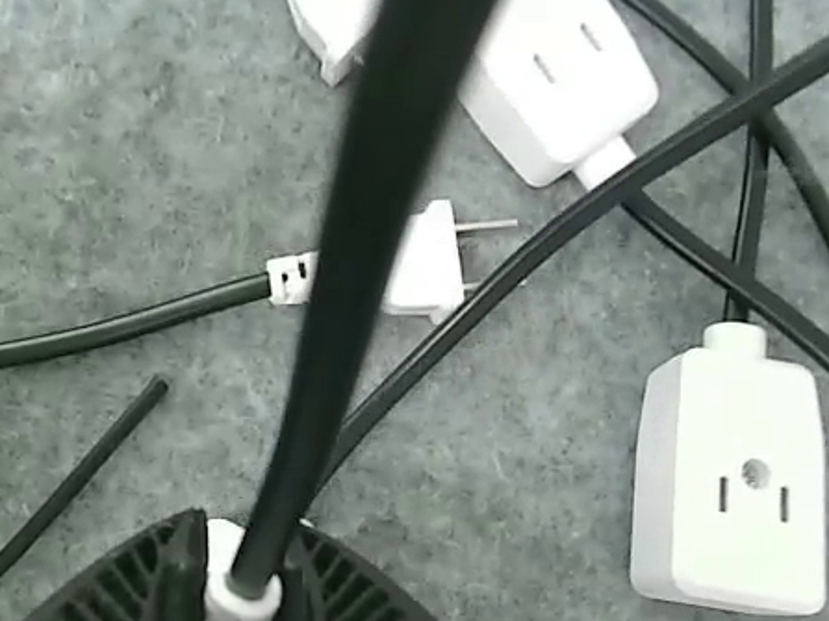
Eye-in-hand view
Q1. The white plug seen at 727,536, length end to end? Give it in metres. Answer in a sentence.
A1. I'd guess 0.057 meters.

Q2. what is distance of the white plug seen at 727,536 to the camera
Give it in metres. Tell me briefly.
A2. About 0.156 meters from the camera.

